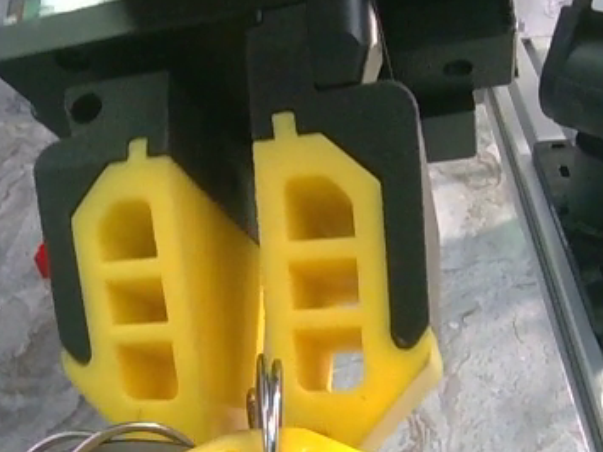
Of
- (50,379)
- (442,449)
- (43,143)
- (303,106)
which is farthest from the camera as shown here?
(43,143)

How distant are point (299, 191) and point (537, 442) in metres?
0.278

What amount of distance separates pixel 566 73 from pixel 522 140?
18.1cm

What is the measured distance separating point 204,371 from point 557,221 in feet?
1.279

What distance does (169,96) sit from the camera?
113mm

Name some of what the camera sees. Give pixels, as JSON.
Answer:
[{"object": "keyring", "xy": [269, 408]}]

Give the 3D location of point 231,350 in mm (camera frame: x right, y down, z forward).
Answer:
(-13, 23, 121)

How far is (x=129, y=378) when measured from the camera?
0.111 meters

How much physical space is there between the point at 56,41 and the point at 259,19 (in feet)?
0.121

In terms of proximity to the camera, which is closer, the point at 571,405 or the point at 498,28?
the point at 498,28

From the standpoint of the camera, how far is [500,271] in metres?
0.431

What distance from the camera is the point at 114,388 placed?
11.1 cm

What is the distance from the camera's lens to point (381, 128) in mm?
100

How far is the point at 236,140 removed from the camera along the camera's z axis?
0.479 ft

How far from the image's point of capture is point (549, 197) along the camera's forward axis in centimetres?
47.5

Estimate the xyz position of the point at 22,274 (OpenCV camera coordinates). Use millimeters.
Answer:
(-207, 36, 482)

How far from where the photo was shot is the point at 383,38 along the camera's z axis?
0.118 metres

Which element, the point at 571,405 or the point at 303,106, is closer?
the point at 303,106
